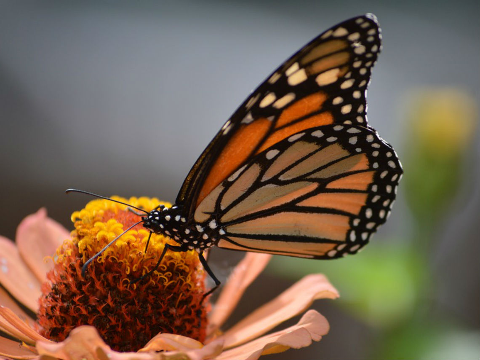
The monarch butterfly has a depth from the camera of 14 cm.
